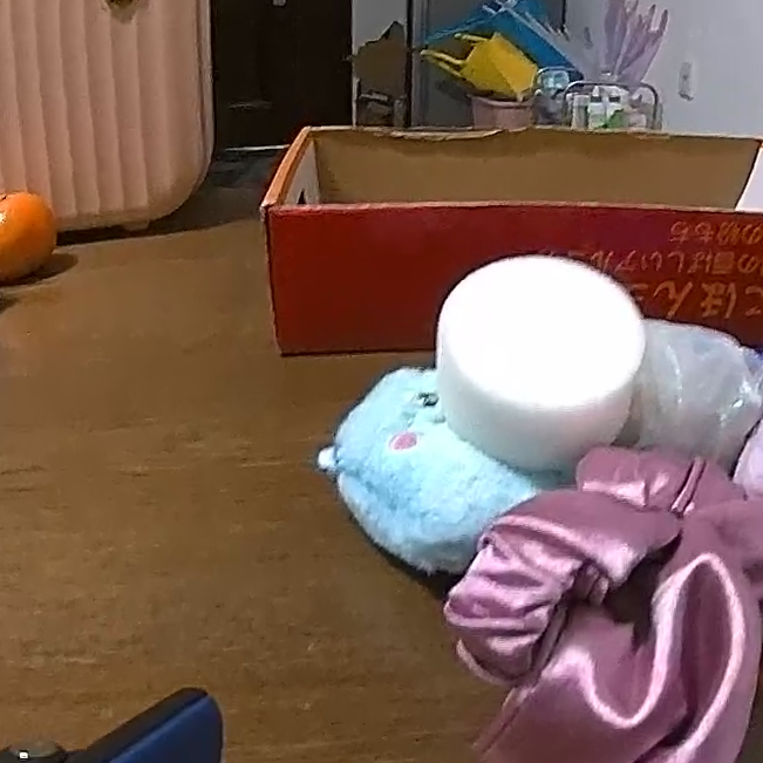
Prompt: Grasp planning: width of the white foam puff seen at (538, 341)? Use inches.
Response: 2.2

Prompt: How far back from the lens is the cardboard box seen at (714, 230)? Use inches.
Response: 15.1

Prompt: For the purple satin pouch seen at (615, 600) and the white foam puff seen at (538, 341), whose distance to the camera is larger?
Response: white foam puff

